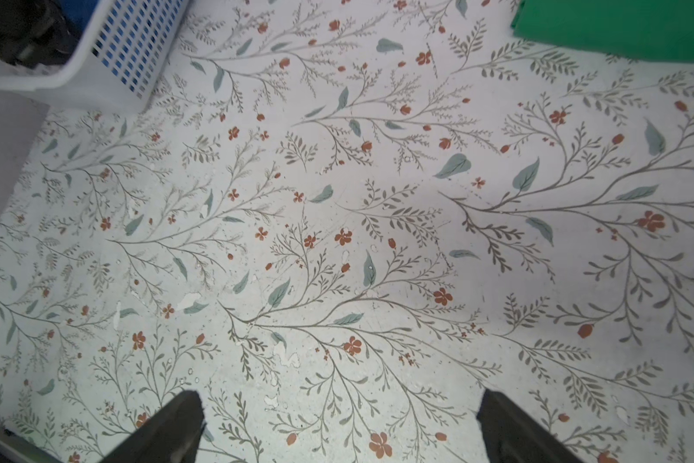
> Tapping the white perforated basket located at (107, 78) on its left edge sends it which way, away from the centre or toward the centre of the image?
toward the centre
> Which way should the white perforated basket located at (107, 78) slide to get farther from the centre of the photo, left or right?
left
